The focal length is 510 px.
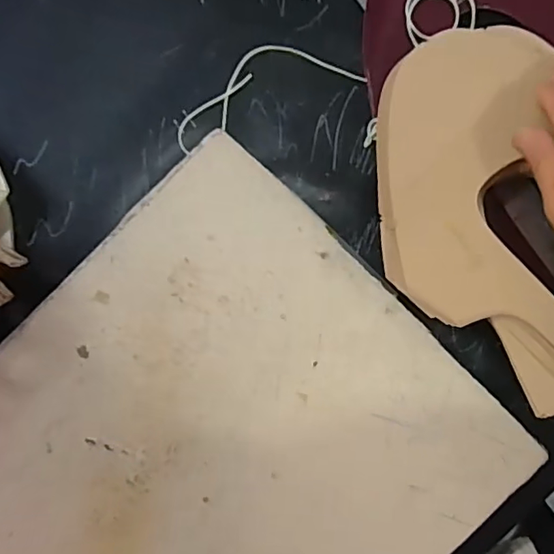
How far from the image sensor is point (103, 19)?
408mm

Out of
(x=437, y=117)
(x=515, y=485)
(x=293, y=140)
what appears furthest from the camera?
(x=293, y=140)

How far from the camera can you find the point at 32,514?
0.329m

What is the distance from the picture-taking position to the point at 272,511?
0.311 m

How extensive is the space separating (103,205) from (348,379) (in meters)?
0.207

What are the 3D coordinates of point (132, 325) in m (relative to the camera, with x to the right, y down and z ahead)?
(-0.089, 0.035, 0.342)

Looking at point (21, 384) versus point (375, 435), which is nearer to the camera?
point (375, 435)

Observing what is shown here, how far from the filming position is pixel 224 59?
1.285 feet

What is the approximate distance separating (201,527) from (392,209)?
0.768ft

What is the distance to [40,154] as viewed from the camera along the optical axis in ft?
1.312

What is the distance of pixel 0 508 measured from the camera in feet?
1.091

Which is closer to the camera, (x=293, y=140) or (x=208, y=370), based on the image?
(x=208, y=370)

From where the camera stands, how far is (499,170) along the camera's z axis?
321 millimetres

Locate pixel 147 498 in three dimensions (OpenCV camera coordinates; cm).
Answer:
(-8.1, 14.4, 32.2)

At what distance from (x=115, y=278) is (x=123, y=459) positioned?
115mm

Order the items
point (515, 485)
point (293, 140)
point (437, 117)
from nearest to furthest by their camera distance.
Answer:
point (515, 485)
point (437, 117)
point (293, 140)

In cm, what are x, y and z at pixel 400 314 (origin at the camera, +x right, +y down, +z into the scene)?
(8.0, 2.6, 32.1)

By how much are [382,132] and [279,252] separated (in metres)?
0.098

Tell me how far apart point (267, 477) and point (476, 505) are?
0.135 m

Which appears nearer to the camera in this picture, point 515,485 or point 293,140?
point 515,485

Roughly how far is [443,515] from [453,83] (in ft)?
0.889

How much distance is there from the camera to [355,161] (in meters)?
0.367

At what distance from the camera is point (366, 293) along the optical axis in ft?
1.066
